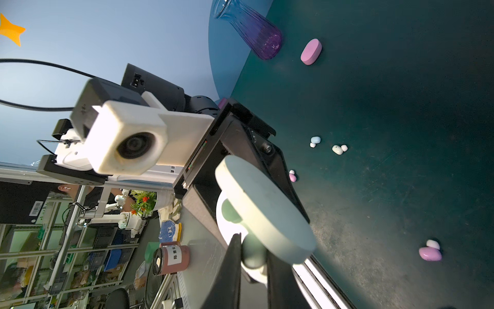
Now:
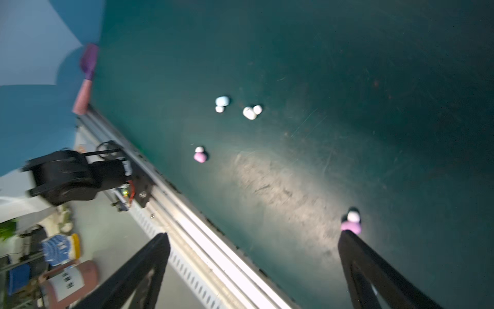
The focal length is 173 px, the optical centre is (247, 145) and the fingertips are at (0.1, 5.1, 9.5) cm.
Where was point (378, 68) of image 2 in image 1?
[455, 126]
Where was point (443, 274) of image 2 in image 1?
out of view
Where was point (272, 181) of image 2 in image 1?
[352, 204]
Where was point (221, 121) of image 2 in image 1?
[313, 154]
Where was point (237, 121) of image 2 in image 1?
[325, 155]
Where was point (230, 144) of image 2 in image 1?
[317, 171]
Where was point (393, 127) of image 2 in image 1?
[472, 173]
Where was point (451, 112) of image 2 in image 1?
out of view
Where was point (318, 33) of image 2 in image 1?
[399, 100]
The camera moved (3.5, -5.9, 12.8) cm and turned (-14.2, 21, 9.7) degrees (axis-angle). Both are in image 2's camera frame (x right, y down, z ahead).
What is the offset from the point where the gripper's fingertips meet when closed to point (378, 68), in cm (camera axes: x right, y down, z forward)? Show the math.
Same point in image 1: (455, 126)
Lens distortion: small
Without the rotation = (455, 126) rotated by (14.2, -21, -9.7) degrees = (345, 69)
Parallax in x = 345 - 378 = -33 px
Pixels from centre = 345 - 247 = 98 px
Depth = (focal length * move right - pixels from centre * move ahead) / parallax = (173 * 3.5 - 98 * 12.8) / (-33) = (605.5 - 1254.4) / (-33) = -648.9 / (-33) = 19.7 cm
Right of the camera ≈ 15.0 cm
Down from the camera ≈ -8.1 cm
From the fingertips = (right, down, depth) - fingertips = (15.0, -8.1, 19.7) - (0.1, 5.1, 9.5) = (14.9, -13.2, 10.2) cm
Between the fingers? no
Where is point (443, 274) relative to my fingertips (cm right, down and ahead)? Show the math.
Same point in image 1: out of view, so can't triangulate
Depth ≈ 17.4 cm
Right of the camera ≈ 19.7 cm
Down from the camera ≈ 12.2 cm
From the fingertips = (right, down, depth) - fingertips = (19.7, 12.2, 17.4) - (0.1, 5.1, 9.5) = (19.6, 7.1, 7.9) cm
Between the fingers? no
